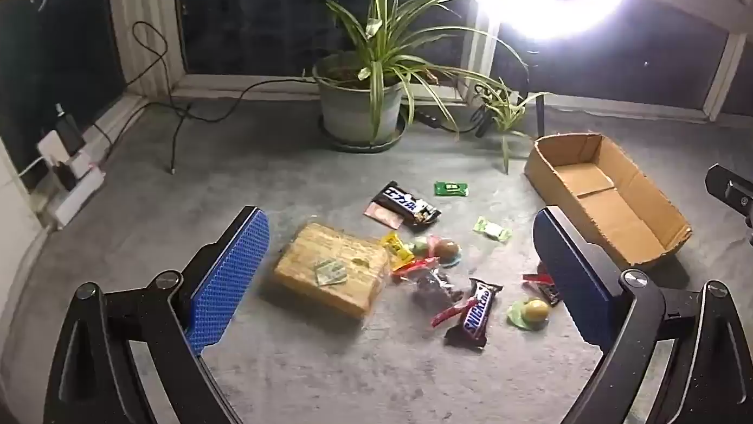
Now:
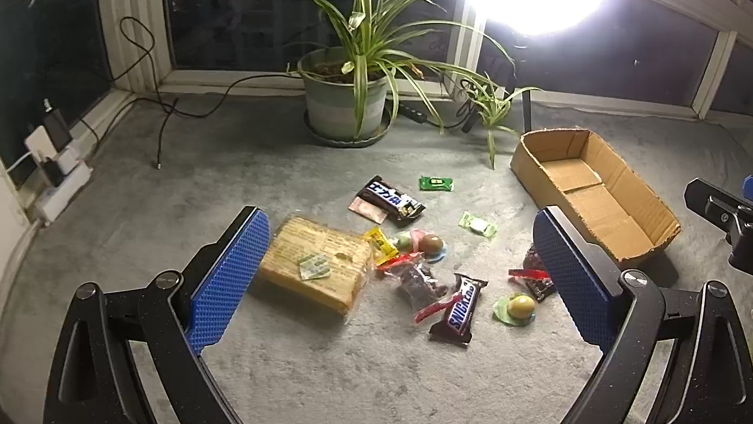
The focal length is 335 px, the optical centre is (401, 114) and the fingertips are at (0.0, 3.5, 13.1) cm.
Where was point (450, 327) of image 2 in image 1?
[466, 331]
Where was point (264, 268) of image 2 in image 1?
[280, 273]
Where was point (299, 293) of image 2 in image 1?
[316, 299]
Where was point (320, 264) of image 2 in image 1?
[337, 270]
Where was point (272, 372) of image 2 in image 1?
[288, 377]
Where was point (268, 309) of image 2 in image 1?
[284, 314]
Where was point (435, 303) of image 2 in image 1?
[451, 307]
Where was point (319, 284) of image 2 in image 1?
[336, 289]
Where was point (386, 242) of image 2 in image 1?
[402, 248]
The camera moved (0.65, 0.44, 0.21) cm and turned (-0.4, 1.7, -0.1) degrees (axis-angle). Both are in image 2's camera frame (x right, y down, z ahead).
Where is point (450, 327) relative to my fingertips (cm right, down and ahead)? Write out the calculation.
Same point in image 1: (466, 331)
Lens distortion: too large to triangulate
Estimated depth ≈ 27.4 cm
Right of the camera ≈ 4.7 cm
Down from the camera ≈ 20.6 cm
Offset = (right, down, depth) − fingertips = (4.7, 20.6, 27.4) − (0.0, 3.5, 13.1) = (4.7, 17.1, 14.3) cm
If I closed now, would that point be between the fingertips? no
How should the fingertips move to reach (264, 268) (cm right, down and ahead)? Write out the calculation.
Same point in image 1: (280, 273)
Lens distortion: too large to triangulate
Estimated depth ≈ 29.4 cm
Right of the camera ≈ -14.0 cm
Down from the camera ≈ 15.6 cm
Offset = (right, down, depth) − fingertips = (-14.0, 15.6, 29.4) − (0.0, 3.5, 13.1) = (-14.0, 12.1, 16.3) cm
If I closed now, would that point be between the fingertips? no
